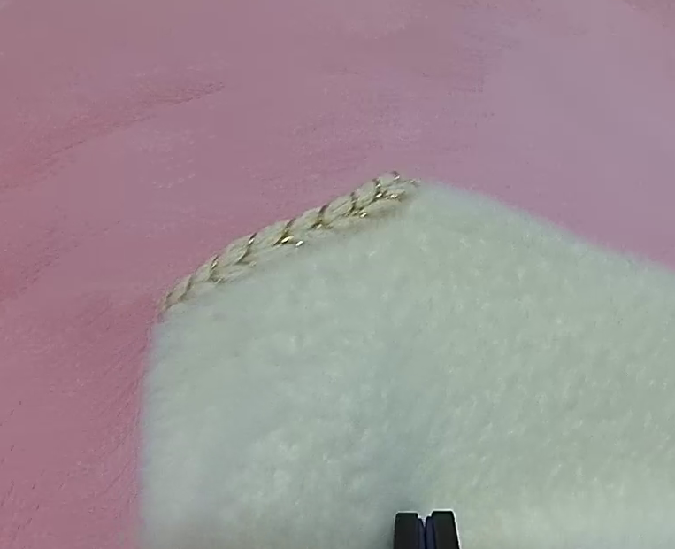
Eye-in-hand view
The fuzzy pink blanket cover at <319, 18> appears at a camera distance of 31 centimeters.
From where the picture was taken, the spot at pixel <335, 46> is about 29 centimeters away.
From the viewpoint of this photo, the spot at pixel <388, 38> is 29 centimeters away.
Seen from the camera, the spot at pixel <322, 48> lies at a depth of 29 centimeters.
